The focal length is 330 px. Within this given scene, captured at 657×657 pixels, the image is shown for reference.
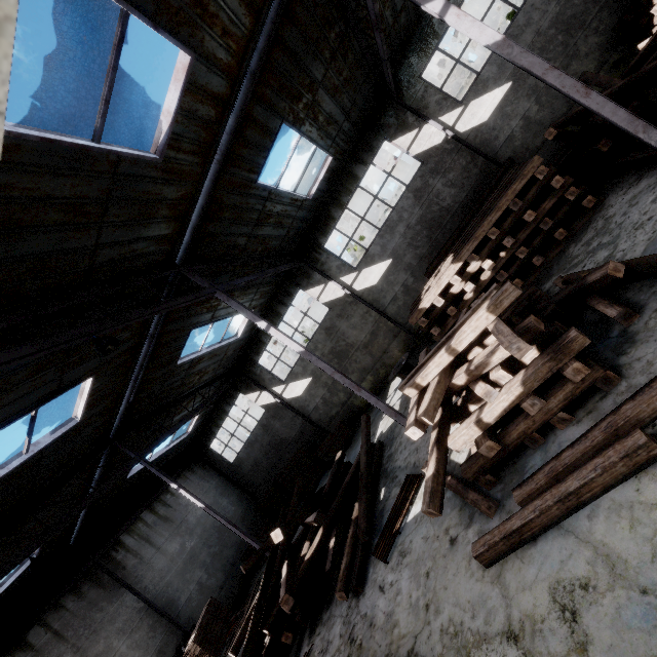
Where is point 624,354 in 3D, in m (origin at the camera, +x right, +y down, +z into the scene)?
(4.19, 0.37, 4.65)

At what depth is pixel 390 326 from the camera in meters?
16.8

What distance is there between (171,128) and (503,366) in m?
7.49

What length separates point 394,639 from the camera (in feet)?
17.4

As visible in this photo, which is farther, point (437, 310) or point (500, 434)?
point (437, 310)

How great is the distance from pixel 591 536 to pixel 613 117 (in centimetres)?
725

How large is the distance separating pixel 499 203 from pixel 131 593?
22.4 metres

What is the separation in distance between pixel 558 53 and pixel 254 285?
1479 centimetres

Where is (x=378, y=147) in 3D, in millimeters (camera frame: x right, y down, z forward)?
(2215, -8062, 14617)

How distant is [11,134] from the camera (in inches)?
159

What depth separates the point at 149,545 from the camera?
17.6m

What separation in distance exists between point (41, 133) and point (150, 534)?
20.4 metres

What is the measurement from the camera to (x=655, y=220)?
5.88 meters

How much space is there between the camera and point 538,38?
1213cm

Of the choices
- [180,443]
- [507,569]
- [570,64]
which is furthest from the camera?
[180,443]

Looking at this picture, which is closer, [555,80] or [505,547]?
[505,547]

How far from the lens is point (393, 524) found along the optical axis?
24.6 feet

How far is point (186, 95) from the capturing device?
20.8 ft

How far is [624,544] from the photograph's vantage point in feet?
10.6

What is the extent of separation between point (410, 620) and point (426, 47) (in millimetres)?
17853

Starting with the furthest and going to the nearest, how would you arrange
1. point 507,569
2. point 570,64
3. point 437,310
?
1. point 570,64
2. point 437,310
3. point 507,569

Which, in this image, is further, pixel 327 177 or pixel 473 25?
pixel 327 177

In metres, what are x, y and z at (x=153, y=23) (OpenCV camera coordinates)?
(-2.62, -4.57, 4.92)
